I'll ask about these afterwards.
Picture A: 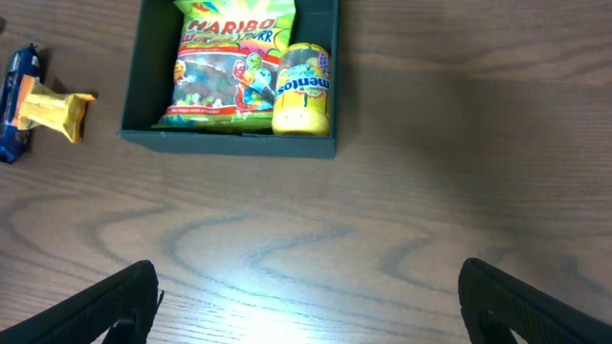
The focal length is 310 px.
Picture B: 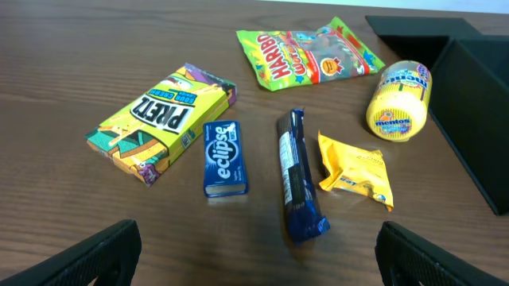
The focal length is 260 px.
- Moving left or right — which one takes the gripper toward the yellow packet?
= right
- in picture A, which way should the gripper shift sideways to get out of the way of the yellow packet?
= right
